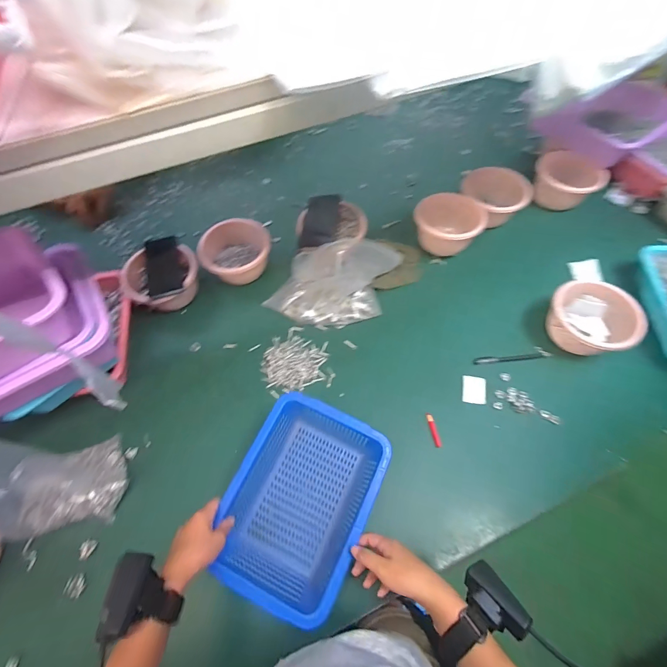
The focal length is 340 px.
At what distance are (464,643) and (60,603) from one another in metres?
0.56

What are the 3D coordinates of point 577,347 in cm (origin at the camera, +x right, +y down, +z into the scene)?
(45.3, 2.6, 63.6)

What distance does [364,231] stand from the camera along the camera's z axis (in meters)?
0.76

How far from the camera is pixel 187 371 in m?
0.69

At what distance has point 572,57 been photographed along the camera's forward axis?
415mm

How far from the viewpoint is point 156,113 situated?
1.040 ft

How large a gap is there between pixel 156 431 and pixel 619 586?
140.9 cm

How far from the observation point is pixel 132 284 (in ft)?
2.33

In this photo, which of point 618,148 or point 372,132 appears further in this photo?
point 372,132

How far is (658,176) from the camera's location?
0.82 meters

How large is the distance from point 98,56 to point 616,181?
115.4cm

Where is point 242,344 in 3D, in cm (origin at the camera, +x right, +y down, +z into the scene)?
(-19.2, 2.3, 72.1)

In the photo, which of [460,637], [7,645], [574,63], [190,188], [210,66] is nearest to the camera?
[210,66]

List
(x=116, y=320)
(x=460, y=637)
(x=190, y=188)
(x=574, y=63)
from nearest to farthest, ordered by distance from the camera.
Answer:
(x=460, y=637), (x=574, y=63), (x=116, y=320), (x=190, y=188)

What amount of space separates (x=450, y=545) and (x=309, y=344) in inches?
16.87

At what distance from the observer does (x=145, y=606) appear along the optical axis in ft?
1.13

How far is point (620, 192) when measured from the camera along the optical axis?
0.89 metres

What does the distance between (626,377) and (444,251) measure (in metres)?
0.47

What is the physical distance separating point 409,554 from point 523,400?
371 millimetres

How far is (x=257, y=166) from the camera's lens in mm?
970

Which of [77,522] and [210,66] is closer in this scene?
[210,66]

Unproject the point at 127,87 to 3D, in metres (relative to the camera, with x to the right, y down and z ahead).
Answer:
(-0.174, -0.208, 0.289)

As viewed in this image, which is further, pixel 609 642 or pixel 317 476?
pixel 609 642
